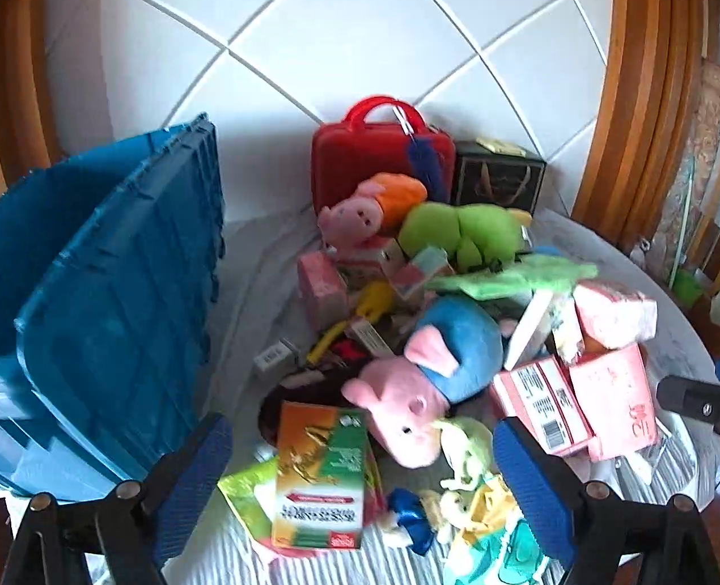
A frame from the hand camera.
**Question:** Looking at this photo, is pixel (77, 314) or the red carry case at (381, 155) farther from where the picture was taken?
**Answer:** The red carry case at (381, 155).

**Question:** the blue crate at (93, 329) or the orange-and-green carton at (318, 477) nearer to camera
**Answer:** The blue crate.

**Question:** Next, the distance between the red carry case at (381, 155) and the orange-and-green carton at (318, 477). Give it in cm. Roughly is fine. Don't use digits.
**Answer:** Fifty-six centimetres.

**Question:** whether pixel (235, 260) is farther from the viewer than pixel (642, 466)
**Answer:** Yep.

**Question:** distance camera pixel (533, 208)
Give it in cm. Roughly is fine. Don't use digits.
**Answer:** Eighty-seven centimetres.

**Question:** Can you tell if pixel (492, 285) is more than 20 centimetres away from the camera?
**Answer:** Yep.

